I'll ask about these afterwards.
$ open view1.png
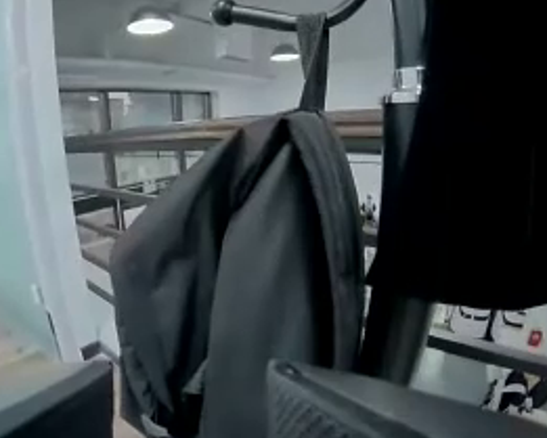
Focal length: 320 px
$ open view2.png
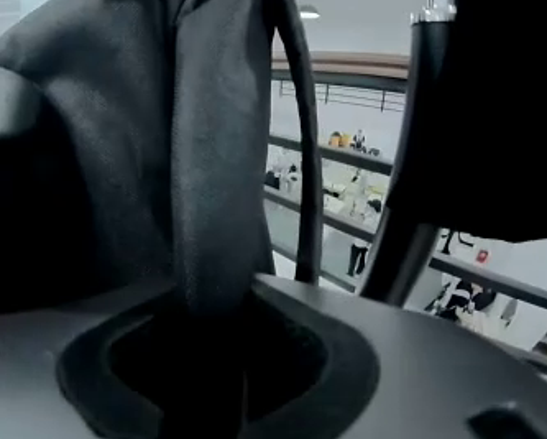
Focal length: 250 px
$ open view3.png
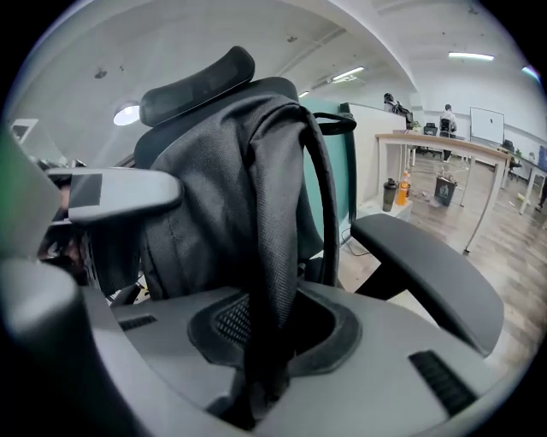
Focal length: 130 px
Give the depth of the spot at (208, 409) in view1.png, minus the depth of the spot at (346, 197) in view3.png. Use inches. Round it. -26 inches.
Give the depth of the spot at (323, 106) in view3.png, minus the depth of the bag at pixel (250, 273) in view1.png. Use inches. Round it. 13 inches.
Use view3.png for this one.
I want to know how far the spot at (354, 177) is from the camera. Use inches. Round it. Approx. 31 inches.
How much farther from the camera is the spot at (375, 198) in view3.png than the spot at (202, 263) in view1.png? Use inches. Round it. 27 inches.
